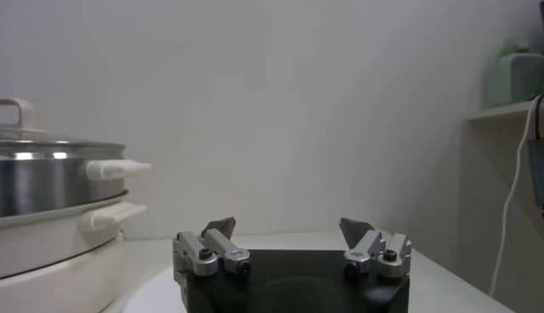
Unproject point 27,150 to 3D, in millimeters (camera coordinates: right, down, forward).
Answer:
(-248, -8, 276)

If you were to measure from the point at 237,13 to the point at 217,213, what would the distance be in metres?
0.50

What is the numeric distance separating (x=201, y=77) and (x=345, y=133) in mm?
382

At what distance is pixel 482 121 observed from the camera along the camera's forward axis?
28.17 inches

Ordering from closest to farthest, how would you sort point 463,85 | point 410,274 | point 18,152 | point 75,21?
point 18,152 < point 410,274 < point 75,21 < point 463,85

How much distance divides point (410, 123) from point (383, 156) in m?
0.11

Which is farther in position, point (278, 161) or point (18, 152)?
point (278, 161)

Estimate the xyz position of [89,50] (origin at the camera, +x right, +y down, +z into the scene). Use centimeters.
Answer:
(-44.9, -25.9, 66.8)

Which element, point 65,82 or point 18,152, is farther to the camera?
point 65,82

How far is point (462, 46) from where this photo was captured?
71.5 cm

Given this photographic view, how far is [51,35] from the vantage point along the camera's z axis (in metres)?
0.66

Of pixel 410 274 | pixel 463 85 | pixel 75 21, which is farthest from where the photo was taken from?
pixel 463 85

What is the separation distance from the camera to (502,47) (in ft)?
2.37

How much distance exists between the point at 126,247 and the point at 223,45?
1.722 ft

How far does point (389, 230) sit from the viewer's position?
27.94 inches

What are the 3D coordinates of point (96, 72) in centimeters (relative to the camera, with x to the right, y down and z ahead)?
(-43.3, -20.6, 66.9)

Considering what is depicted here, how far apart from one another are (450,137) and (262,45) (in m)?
0.54

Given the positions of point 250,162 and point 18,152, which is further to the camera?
point 250,162

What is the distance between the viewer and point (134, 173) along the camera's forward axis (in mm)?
368

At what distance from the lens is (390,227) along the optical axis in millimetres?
710

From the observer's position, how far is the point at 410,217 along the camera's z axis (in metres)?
0.71

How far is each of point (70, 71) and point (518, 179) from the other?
45.67 inches

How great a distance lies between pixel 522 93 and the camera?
2.185 feet
